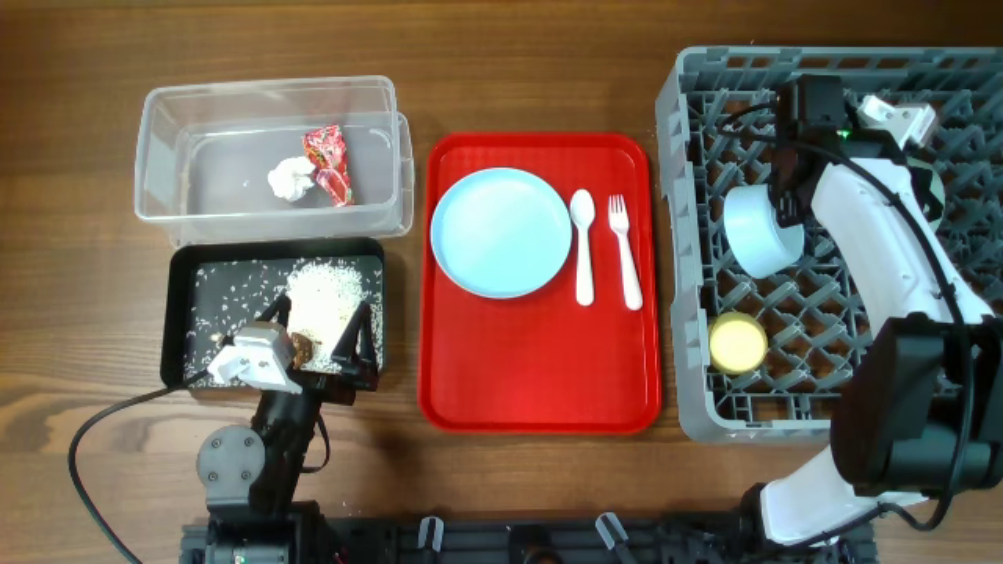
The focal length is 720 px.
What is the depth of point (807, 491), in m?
0.60
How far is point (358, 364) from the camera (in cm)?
67.9
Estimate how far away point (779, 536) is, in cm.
65.4
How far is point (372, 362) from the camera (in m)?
0.72
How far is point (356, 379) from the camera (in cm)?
69.7
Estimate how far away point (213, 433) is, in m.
0.59
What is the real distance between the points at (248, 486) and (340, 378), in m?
0.16
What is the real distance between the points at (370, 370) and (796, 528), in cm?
42.0
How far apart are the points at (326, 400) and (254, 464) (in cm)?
13.7
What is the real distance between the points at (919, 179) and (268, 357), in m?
0.64
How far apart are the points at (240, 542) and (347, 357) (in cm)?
18.4
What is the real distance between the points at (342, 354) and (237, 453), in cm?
13.1
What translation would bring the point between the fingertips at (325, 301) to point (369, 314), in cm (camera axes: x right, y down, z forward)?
4.8, 1.2, -1.5
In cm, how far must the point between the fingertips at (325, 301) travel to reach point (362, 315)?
5.6
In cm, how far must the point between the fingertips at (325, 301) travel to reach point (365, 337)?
6.2
